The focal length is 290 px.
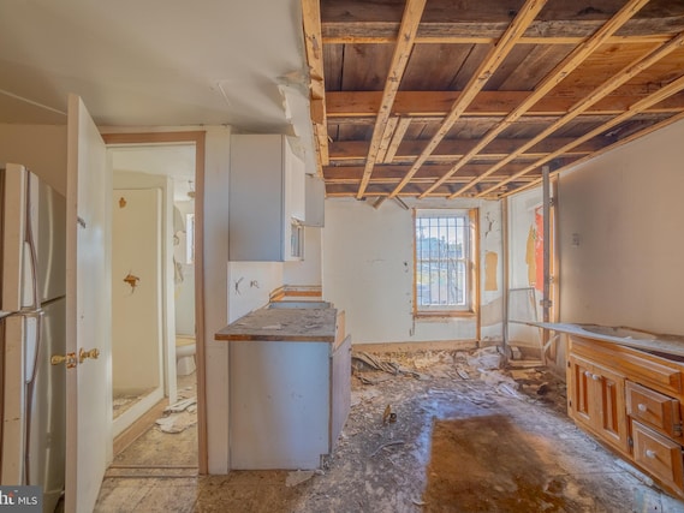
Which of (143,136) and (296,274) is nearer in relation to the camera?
(143,136)

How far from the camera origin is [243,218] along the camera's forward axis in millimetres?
1819

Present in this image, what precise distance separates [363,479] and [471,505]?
24.6 inches

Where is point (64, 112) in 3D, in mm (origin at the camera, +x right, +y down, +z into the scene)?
(-1575, -818, 1665)

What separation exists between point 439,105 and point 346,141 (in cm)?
95

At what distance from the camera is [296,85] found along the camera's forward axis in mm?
1376

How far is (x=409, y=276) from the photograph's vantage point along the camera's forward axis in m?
4.29

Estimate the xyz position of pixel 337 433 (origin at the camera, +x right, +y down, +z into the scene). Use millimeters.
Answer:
(-33, 1240, 2045)

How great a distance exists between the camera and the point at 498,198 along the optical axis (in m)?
4.24

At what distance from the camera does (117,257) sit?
2.61m

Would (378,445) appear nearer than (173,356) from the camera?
Yes

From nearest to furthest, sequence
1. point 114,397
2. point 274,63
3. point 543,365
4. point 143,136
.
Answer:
point 274,63, point 143,136, point 114,397, point 543,365

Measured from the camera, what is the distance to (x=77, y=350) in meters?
1.28

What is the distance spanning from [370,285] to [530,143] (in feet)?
8.57

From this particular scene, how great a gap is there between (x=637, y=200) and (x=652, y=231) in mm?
272

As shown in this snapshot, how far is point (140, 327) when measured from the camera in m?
2.63

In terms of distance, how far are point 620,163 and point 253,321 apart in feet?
10.4

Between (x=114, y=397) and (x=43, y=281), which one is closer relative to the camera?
(x=43, y=281)

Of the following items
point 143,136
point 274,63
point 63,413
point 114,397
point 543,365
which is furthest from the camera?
point 543,365

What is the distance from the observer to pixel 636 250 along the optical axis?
7.44ft

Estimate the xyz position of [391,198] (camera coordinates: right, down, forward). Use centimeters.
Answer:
(72, -84, 423)

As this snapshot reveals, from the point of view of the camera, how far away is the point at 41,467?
1.33 m

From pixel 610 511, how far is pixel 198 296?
8.62 ft
